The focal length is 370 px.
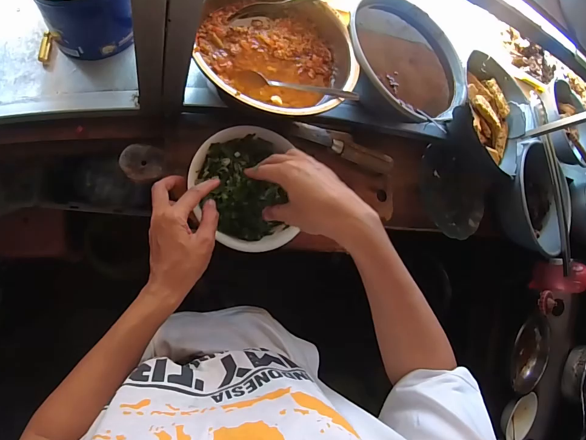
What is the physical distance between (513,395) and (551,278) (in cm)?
34.5

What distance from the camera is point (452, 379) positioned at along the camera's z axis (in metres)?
0.330

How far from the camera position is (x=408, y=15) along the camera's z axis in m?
0.557

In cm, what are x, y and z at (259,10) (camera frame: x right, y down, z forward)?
(-3.3, -31.4, 49.5)

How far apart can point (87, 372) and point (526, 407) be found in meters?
1.122

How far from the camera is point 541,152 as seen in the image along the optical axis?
0.755 m

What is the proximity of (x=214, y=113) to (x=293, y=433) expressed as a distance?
426 mm

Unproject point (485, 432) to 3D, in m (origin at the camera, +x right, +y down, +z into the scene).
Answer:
(0.178, 0.170, 0.253)

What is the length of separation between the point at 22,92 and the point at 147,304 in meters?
0.387

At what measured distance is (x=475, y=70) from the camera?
2.241 ft

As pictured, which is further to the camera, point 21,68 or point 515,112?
point 515,112

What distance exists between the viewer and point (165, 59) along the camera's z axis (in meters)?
0.365

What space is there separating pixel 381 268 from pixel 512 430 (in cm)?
91.1

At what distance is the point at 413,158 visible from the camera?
27.10 inches

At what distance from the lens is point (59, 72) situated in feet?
1.453

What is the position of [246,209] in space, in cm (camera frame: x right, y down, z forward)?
(-5.7, -1.3, 45.7)

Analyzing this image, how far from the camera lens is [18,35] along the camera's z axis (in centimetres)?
42.2

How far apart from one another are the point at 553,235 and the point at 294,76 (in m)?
0.652

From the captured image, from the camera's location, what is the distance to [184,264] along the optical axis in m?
0.352
